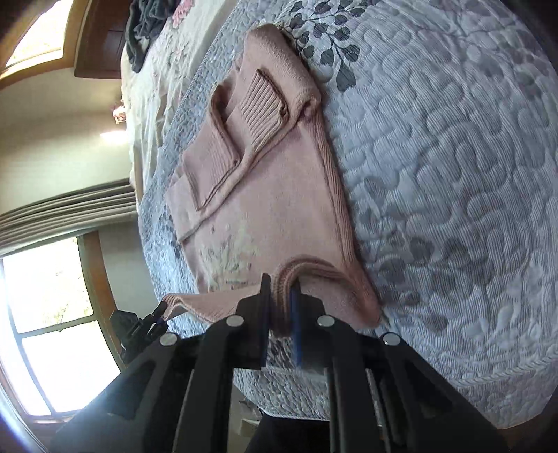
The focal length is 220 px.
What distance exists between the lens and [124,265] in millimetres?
1291

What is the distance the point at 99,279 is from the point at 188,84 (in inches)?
59.84

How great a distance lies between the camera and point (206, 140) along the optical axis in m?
0.365

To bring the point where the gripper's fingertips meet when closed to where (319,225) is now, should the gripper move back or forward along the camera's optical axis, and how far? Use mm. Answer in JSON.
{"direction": "forward", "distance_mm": 94}

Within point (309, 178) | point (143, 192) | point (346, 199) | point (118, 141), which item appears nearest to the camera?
point (346, 199)

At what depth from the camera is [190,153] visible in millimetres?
418

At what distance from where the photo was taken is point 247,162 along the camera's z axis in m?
0.295

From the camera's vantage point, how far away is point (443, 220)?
0.129m

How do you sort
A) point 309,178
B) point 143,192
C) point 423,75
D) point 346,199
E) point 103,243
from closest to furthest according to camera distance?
point 423,75, point 346,199, point 309,178, point 143,192, point 103,243

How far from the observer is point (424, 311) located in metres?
0.152

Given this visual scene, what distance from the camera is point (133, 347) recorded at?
33.0cm

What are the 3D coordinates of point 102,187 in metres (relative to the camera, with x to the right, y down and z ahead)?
(-1.330, -0.310, 1.181)

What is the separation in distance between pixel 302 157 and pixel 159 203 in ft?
2.022

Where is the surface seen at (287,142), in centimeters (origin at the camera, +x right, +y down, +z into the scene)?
(1.0, -10.3, 24.1)

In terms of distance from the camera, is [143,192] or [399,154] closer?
[399,154]

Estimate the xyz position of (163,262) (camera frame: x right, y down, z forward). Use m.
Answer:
(-0.456, 0.130, 0.750)

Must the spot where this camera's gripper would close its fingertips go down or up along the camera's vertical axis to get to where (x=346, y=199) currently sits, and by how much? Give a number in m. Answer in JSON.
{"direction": "up", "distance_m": 0.065}

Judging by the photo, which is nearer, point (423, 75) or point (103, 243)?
point (423, 75)

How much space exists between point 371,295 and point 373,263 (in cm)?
3.2

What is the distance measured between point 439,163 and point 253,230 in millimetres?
261

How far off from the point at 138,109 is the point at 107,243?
1.034 metres

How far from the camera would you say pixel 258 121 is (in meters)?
0.260

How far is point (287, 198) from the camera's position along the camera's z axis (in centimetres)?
25.9

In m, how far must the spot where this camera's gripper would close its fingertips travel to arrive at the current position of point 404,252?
0.110

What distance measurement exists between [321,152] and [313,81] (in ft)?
0.274

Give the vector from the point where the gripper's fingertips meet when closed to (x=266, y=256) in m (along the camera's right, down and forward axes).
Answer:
(-0.020, 0.004, 0.179)

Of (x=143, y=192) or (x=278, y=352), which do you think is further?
(x=143, y=192)
